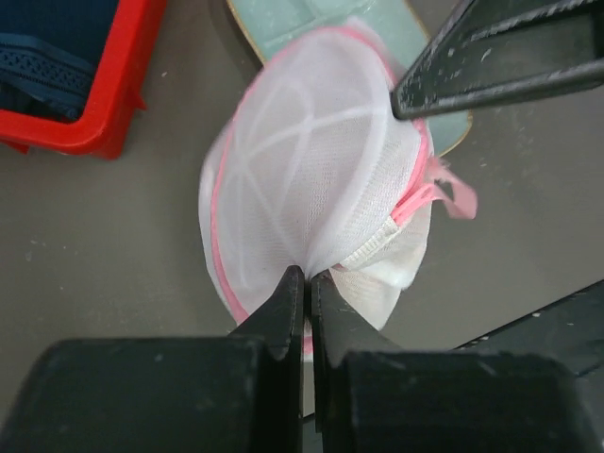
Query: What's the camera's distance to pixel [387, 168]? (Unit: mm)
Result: Depth: 128mm.
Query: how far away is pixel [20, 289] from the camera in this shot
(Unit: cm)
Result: Roughly 25.1cm from the viewpoint.
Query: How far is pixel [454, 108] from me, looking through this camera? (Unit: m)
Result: The depth is 0.139m.
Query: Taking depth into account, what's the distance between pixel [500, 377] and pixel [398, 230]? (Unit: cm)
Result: Estimated: 10.5cm.
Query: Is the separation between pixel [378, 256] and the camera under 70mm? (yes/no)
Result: no
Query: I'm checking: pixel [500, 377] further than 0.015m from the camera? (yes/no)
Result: yes
